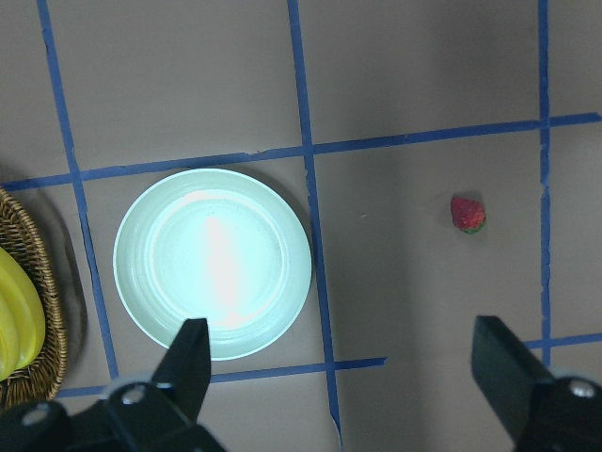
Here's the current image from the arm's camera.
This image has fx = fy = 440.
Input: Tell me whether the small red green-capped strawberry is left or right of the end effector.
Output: right
